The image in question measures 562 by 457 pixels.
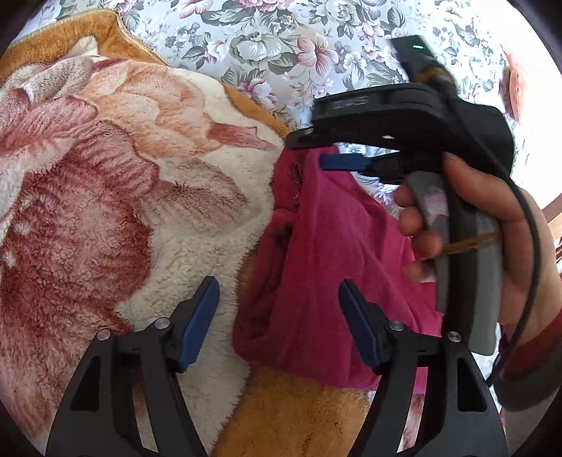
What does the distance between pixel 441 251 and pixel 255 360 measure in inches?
4.79

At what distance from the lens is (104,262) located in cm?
8.1

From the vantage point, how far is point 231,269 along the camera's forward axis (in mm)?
132

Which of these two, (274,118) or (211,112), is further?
(274,118)

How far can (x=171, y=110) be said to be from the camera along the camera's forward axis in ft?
0.535

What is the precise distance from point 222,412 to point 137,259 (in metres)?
0.092

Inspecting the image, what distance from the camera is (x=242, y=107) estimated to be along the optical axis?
0.241 m

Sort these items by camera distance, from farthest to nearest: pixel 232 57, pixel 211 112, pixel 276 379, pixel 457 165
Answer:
pixel 232 57
pixel 211 112
pixel 276 379
pixel 457 165

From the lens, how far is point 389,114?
0.291 feet

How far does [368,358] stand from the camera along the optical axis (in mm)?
68

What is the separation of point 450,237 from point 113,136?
223 mm

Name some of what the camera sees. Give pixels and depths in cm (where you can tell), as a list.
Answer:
- small dark red garment [327, 267]
- plush orange-edged blanket [116, 197]: 10.0 cm

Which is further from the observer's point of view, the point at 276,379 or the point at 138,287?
the point at 276,379

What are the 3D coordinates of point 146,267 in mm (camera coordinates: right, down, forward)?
(-69, 19, 97)

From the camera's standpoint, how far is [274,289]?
0.136 meters

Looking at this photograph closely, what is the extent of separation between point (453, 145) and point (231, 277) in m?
0.148

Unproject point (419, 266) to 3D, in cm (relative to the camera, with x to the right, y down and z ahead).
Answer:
(8.6, 2.2, 11.0)

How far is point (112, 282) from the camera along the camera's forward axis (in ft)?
0.264
